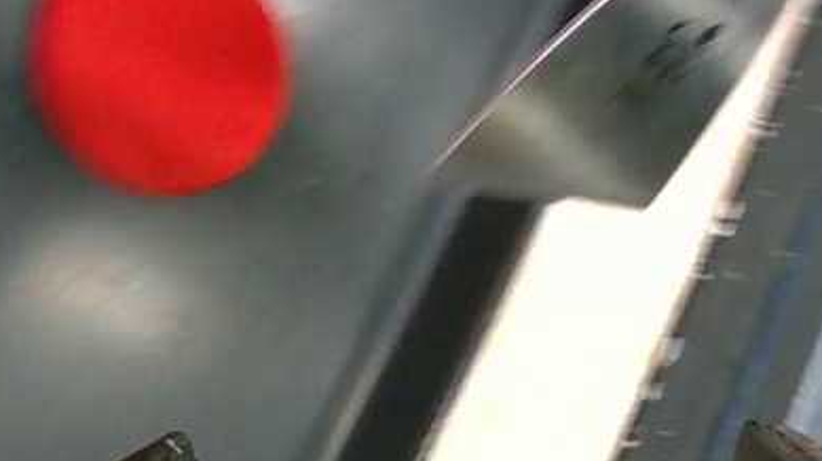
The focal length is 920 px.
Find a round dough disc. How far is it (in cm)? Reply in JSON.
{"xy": [159, 53], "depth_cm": 21.9}
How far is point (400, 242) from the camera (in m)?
0.285
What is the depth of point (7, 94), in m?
0.204
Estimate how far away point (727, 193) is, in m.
0.394
